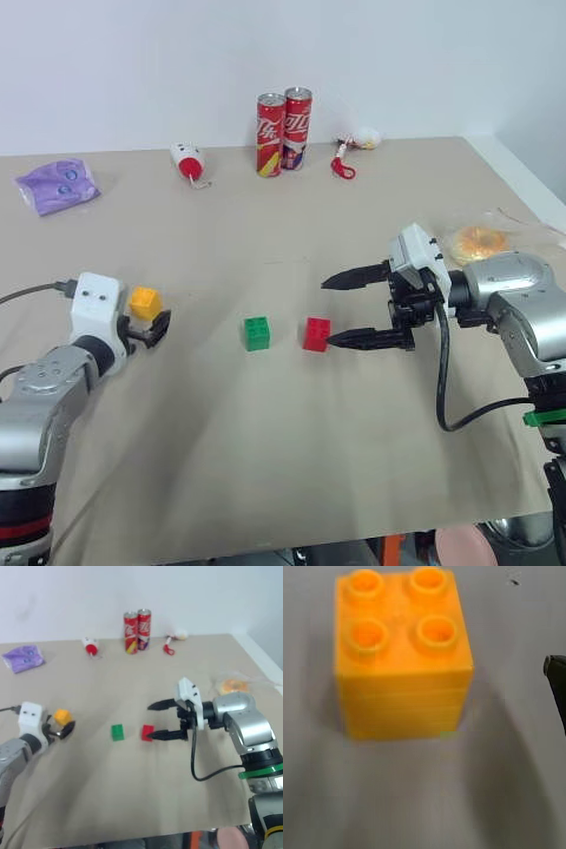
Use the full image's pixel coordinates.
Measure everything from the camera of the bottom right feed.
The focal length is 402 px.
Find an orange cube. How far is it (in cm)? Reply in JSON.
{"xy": [401, 653], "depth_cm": 10.1}
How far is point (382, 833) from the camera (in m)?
0.11
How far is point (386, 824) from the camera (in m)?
0.11
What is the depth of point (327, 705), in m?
0.13
